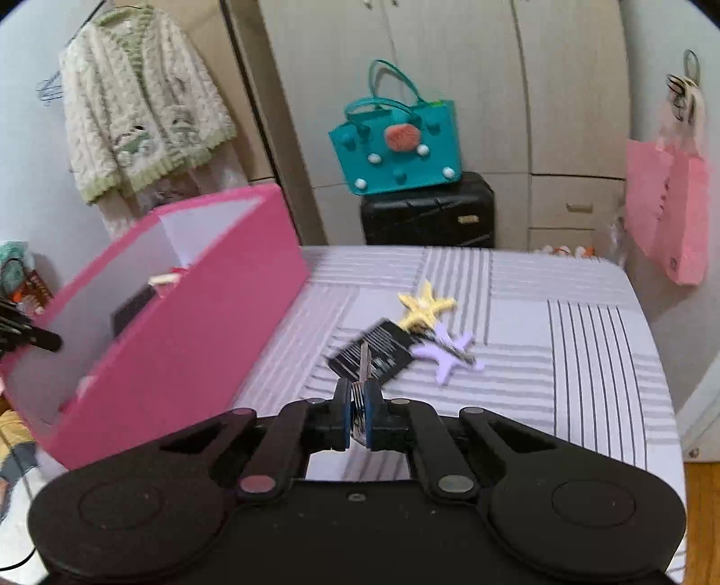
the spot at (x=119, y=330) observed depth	28.8 cm
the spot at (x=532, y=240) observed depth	101.5 cm
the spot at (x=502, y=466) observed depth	6.1 cm
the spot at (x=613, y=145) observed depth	70.2 cm
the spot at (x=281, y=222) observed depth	30.7 cm
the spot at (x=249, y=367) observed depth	27.7 cm
